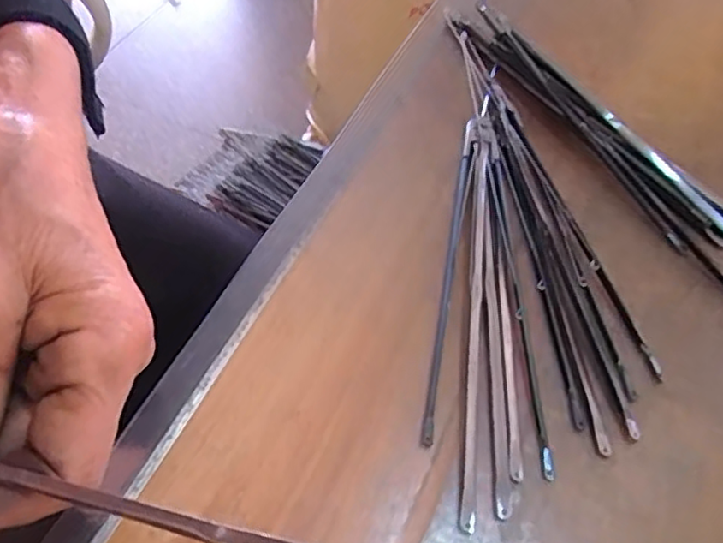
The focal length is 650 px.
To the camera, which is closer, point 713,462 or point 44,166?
point 44,166

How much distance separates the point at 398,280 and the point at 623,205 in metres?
0.119

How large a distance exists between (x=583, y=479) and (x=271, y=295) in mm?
132

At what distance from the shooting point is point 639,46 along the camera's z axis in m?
0.464

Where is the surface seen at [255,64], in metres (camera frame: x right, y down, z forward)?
(-0.220, -0.427, 1.329)

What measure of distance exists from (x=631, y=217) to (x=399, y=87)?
134 mm

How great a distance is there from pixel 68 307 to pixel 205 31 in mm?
1317

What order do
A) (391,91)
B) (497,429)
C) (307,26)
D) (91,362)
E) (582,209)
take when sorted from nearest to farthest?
(91,362)
(497,429)
(582,209)
(391,91)
(307,26)

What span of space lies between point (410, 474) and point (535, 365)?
67 mm

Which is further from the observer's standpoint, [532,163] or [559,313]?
[532,163]

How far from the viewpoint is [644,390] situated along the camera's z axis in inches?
9.99

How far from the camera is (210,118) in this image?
117.6cm

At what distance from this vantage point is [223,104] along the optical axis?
1211 millimetres

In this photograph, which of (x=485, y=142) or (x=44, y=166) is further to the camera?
(x=485, y=142)

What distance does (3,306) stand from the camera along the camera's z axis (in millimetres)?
168

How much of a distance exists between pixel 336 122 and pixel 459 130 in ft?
2.465

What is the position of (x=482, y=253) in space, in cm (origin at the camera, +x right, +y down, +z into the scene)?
(5.1, -0.7, 27.9)

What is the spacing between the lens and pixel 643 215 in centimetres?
30.7

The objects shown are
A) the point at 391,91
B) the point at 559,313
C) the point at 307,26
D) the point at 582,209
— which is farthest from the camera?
the point at 307,26

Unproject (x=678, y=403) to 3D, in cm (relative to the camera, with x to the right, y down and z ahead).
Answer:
(11.9, 5.0, 25.3)

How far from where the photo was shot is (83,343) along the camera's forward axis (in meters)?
0.172

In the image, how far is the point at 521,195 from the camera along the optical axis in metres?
0.303

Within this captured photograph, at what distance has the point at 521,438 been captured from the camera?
0.763ft
